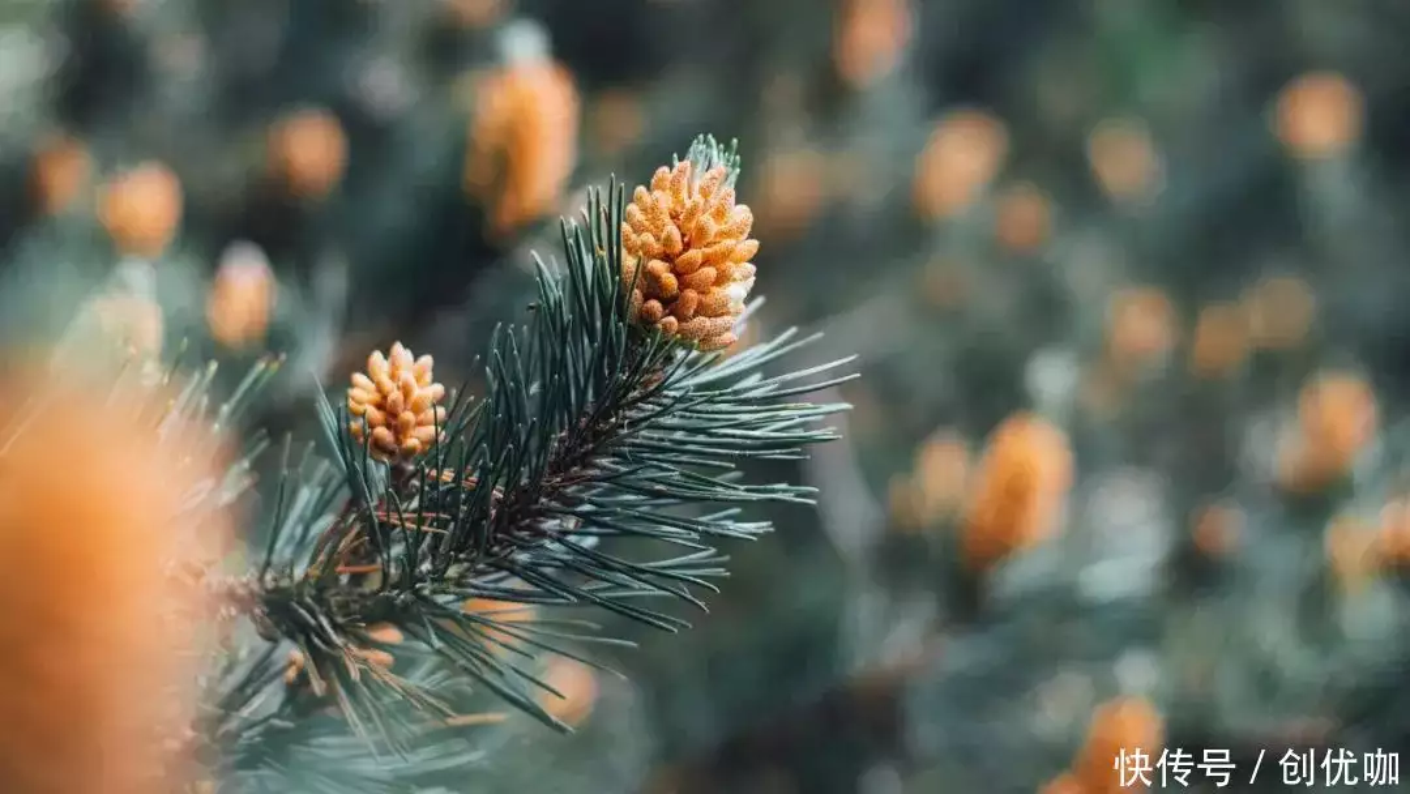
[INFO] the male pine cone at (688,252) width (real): 1 inch
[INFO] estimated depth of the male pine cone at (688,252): 11 inches
